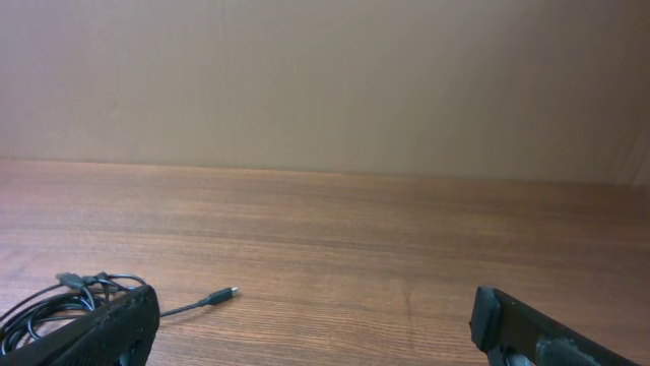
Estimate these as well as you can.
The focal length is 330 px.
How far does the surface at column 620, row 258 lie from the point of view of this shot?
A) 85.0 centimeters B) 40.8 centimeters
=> B
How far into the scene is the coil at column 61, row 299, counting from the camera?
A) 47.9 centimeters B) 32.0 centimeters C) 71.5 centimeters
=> B
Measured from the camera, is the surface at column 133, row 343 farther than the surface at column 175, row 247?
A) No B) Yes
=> A
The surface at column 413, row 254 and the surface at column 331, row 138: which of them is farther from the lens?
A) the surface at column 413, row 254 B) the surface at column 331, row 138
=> B
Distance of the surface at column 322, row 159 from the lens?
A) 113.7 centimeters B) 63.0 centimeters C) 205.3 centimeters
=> B
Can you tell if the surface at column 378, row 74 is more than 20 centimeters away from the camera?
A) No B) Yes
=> B
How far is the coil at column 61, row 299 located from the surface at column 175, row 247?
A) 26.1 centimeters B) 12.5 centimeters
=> B
